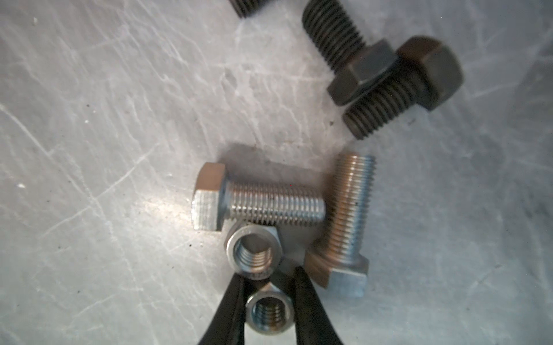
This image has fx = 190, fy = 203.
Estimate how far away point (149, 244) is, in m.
0.10
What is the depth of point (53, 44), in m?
0.08
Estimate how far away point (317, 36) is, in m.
0.07
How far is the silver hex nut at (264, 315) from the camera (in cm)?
8.5
